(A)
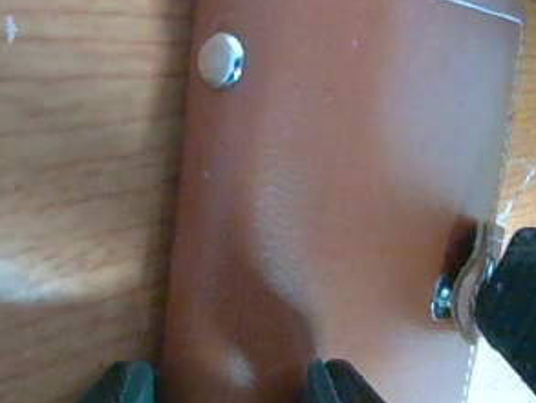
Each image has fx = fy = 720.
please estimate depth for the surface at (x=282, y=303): 8.9cm
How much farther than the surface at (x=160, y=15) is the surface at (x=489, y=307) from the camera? 3.1cm
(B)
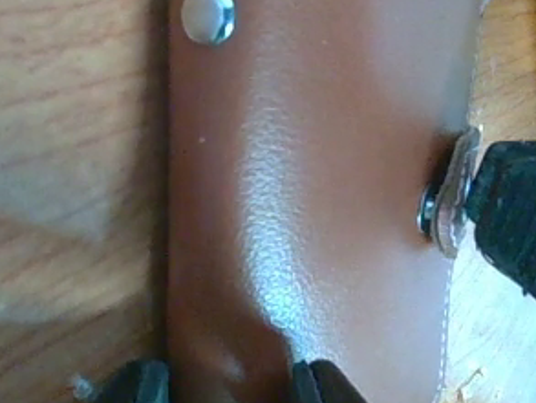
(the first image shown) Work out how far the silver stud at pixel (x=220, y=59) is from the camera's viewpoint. 8.1cm
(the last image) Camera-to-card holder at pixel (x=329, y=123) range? 8.6cm
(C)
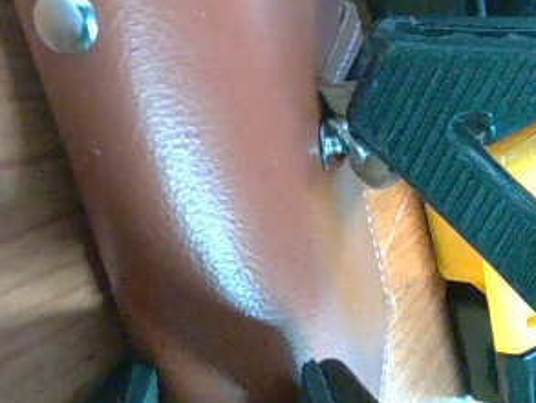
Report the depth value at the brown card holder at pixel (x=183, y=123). 7.7cm
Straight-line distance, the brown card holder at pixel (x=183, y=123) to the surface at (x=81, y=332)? 3.0cm
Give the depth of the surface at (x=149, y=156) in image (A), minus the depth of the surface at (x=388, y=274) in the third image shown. -13.0cm
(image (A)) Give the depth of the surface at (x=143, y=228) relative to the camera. 9.1cm
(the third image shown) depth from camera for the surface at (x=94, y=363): 9.0cm
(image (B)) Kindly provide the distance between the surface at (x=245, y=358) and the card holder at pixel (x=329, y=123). 2.9cm
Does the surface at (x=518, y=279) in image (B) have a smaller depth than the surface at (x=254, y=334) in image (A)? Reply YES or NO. NO
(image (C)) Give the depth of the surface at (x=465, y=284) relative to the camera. 28.0cm
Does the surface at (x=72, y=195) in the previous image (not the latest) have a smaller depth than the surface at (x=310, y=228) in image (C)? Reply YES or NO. YES
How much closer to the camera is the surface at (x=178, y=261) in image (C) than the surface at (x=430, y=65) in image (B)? 2.0cm
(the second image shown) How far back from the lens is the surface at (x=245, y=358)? 8.6cm
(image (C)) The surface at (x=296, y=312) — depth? 9.5cm
